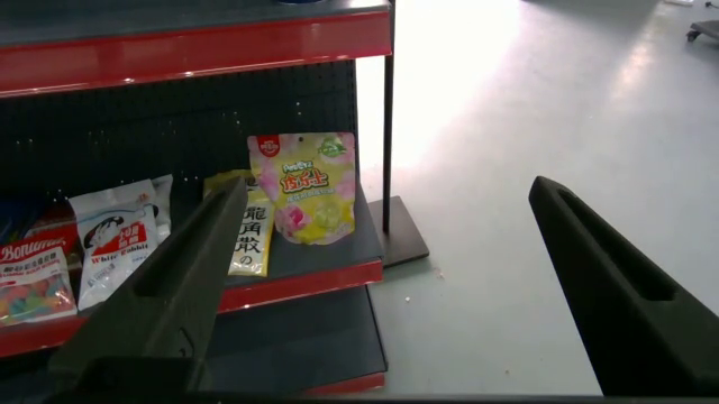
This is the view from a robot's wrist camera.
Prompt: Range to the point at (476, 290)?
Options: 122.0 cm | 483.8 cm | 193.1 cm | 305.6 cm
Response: 122.0 cm

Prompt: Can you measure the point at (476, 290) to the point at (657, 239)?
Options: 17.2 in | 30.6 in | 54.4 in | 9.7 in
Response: 30.6 in

